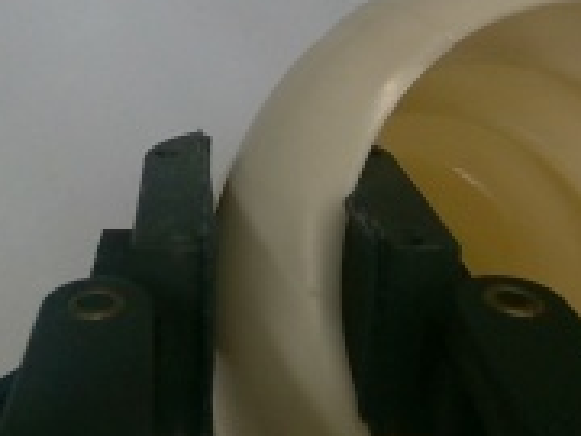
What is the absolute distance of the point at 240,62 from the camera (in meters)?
0.22

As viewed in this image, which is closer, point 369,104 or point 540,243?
point 369,104

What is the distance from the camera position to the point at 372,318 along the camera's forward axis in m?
0.07

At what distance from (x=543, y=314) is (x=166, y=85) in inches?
6.41

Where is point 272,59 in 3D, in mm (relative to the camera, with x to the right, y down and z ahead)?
(-6, -50, 217)

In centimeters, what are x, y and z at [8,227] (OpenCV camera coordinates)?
(-8.2, 0.3, 19.8)

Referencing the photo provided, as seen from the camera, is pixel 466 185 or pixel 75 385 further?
pixel 466 185

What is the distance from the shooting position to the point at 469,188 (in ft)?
0.58

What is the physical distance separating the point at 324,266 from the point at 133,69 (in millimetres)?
151

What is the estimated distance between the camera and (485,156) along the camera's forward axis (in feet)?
0.55

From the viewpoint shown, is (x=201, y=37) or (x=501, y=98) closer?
(x=501, y=98)

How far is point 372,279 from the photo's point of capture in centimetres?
7.4

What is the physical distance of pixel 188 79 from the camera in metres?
0.21

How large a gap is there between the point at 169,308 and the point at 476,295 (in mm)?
30

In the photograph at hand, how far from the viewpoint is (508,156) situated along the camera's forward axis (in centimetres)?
16.4

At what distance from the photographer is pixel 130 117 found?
0.684 ft

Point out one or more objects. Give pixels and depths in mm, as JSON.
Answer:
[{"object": "cream holder", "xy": [550, 230], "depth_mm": 173}]

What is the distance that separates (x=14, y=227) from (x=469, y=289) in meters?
0.16
